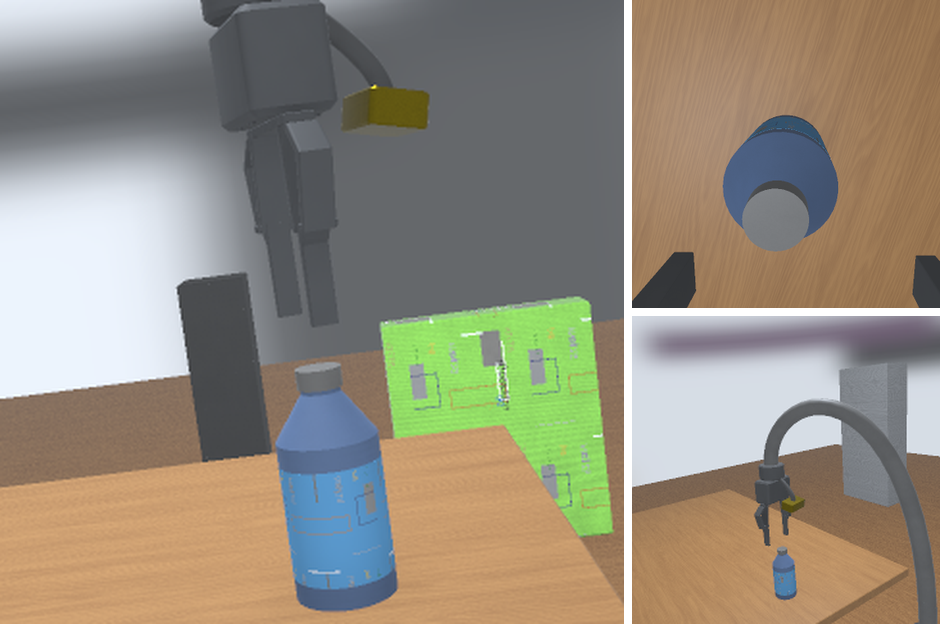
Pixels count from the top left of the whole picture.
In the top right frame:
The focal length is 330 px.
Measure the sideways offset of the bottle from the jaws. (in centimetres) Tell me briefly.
Best guess: 1.1 cm left.

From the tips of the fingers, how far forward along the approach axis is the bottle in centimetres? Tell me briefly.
Approximately 3.3 cm.

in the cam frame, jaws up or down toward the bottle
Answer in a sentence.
The answer is up.

